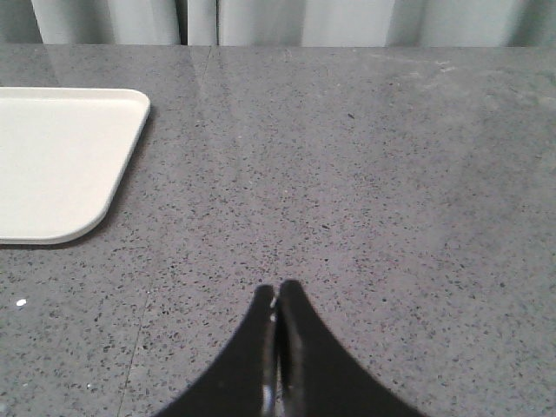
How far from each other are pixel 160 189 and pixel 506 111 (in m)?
0.37

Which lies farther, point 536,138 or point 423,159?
point 536,138

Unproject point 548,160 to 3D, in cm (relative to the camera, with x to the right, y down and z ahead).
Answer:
(25.2, -3.5, 39.8)

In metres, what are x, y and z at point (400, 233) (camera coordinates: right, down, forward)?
(0.095, 0.026, 0.324)

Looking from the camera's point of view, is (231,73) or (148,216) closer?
(148,216)

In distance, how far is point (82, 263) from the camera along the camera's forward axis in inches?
11.76

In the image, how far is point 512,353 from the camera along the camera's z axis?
25.2 cm

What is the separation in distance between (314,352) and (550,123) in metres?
0.47

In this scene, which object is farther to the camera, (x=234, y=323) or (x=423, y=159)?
(x=423, y=159)

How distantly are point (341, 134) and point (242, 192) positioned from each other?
13.1 centimetres

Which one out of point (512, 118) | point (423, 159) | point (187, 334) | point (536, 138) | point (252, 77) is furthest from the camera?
point (252, 77)

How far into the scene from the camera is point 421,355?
0.25m

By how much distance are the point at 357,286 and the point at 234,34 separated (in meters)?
0.43

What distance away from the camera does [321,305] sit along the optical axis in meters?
0.28

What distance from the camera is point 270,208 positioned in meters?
0.34

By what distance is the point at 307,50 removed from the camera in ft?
1.92

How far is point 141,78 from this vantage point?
1.690 feet

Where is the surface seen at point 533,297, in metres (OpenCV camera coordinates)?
(0.169, 0.065, 0.281)

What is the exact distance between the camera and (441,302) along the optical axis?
0.28 metres

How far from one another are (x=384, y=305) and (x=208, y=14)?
0.46 metres

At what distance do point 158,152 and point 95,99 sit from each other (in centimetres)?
12.2

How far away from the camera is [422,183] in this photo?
0.37 meters

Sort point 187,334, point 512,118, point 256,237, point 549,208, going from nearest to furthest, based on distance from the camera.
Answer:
point 187,334 → point 256,237 → point 549,208 → point 512,118
